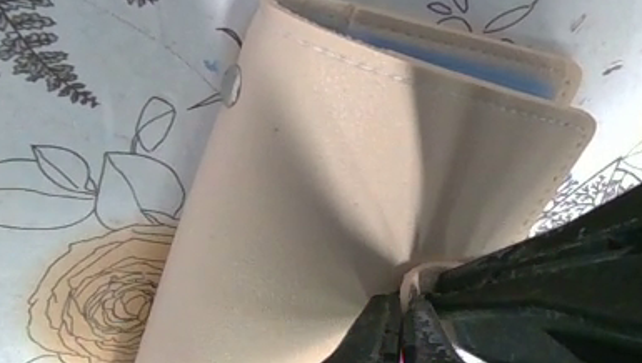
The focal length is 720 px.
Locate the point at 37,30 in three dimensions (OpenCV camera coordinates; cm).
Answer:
(-4.0, -2.2, 11.0)

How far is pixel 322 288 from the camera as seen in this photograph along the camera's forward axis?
14.3cm

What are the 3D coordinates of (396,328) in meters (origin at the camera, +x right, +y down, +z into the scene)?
(0.013, 0.025, 0.121)

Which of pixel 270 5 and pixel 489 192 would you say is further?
pixel 489 192

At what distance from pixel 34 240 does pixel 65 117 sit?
2.4 cm

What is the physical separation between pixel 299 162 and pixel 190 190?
21 millimetres

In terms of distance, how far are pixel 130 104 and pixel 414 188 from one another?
5.3 cm

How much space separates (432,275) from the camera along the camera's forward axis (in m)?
0.15

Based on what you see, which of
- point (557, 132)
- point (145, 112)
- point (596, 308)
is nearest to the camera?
point (596, 308)

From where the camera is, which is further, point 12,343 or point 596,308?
point 12,343

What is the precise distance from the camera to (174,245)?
13.9 cm

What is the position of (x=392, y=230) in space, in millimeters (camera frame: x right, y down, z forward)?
(15, 10, 141)

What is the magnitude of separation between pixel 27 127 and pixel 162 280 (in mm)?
40

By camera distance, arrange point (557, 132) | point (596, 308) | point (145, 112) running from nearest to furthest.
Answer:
point (596, 308) < point (145, 112) < point (557, 132)

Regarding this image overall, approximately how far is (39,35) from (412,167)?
6.6cm

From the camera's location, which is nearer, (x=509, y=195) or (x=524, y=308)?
(x=524, y=308)

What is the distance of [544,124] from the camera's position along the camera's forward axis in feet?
0.47

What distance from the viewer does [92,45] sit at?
0.374 ft

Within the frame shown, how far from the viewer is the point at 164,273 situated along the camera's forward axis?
0.14 m

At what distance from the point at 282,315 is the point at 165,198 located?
3.3 cm

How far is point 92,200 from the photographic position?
0.13 metres

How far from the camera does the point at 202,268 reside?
0.14 metres

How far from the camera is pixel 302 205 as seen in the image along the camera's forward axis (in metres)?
0.13
